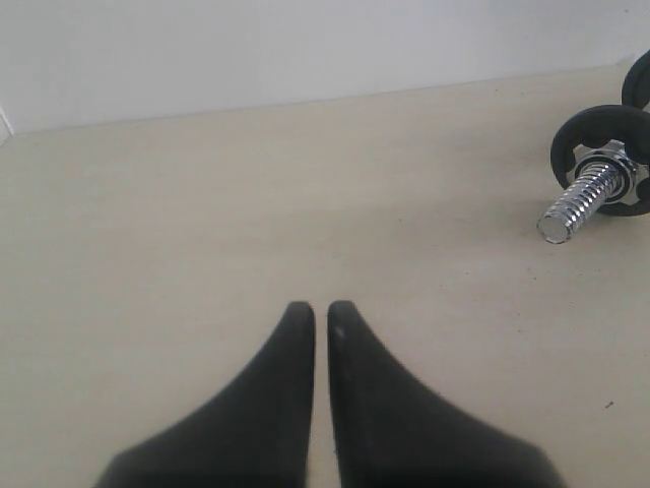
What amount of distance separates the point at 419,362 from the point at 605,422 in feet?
0.292

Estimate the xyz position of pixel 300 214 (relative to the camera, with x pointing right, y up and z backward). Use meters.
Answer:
(-0.018, 0.006, -0.395)

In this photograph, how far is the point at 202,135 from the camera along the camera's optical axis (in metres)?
0.528

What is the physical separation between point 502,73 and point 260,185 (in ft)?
0.999

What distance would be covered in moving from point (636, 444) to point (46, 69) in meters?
0.589

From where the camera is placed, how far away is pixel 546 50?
0.537 meters

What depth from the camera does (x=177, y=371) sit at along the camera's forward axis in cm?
28.6

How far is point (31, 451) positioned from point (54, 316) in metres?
0.097

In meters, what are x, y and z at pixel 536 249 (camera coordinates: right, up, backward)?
(0.142, -0.019, -0.333)

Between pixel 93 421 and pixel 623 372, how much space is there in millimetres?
275

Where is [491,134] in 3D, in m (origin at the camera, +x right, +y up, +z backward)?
(0.156, 0.080, -0.464)

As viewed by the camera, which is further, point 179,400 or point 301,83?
point 301,83

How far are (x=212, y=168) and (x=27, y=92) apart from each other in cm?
24.5

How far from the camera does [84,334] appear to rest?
316 mm

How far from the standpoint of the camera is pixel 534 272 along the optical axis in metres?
0.317

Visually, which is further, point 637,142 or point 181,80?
point 181,80

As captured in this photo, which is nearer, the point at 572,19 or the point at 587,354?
the point at 587,354

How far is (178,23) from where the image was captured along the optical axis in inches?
20.03

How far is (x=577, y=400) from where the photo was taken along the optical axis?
0.247 m

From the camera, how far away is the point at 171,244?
38.1cm

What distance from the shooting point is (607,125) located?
30.6 cm
